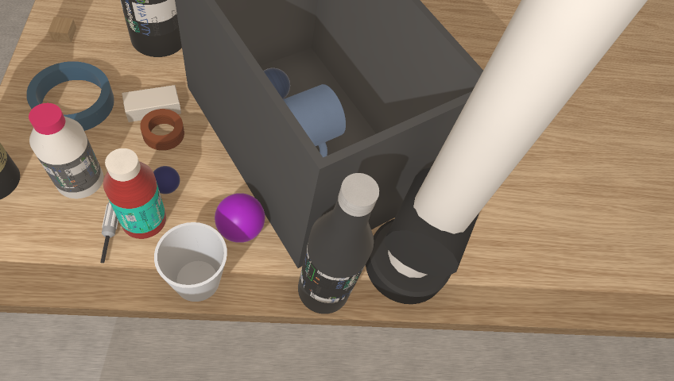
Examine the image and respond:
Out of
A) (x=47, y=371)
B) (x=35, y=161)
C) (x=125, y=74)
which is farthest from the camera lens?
(x=47, y=371)

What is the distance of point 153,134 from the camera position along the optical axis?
2.148 ft

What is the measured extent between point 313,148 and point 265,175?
0.15m

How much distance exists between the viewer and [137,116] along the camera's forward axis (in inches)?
26.60

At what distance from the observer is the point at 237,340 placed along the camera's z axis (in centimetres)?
123.2

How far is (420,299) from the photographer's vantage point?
598mm

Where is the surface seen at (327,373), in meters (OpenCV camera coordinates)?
(-0.023, 0.424, 1.225)

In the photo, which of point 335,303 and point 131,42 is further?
point 131,42

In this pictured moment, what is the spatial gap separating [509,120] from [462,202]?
4.24 inches

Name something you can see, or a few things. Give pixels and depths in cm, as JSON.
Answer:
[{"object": "block", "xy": [150, 101], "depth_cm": 67.3}, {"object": "bottle", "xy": [133, 194], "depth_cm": 52.9}]

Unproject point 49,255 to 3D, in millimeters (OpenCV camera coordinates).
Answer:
(-316, 72, 581)

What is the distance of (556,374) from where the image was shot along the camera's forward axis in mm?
1303

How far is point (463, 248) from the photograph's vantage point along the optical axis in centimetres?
50.4

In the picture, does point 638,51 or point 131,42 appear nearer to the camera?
point 131,42

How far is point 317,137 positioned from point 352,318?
0.21 meters

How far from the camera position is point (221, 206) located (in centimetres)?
58.8

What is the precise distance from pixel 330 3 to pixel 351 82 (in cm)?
10.6

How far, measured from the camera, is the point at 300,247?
56.8 cm
